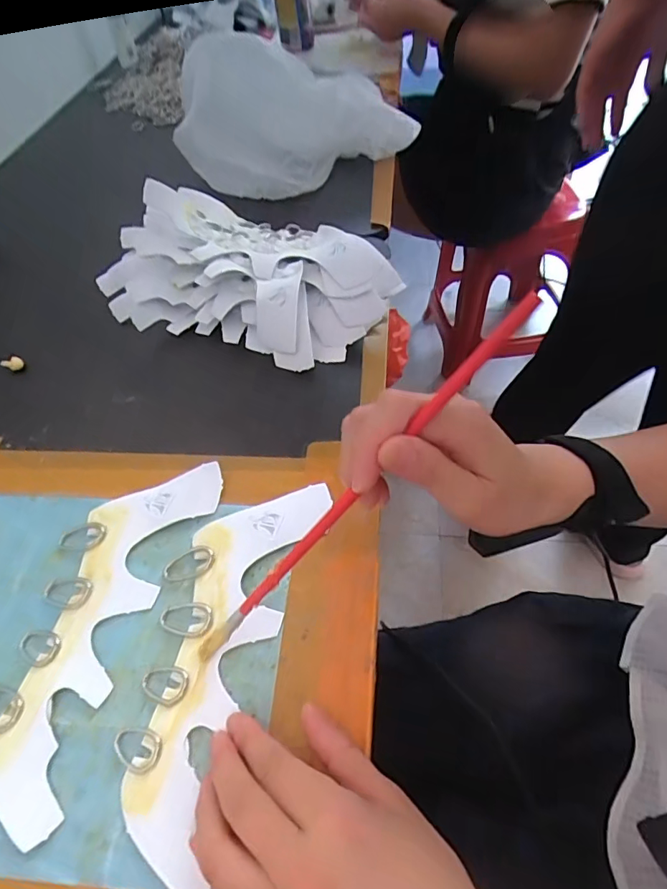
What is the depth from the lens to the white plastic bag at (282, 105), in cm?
57.7
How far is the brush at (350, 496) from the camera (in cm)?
23.4
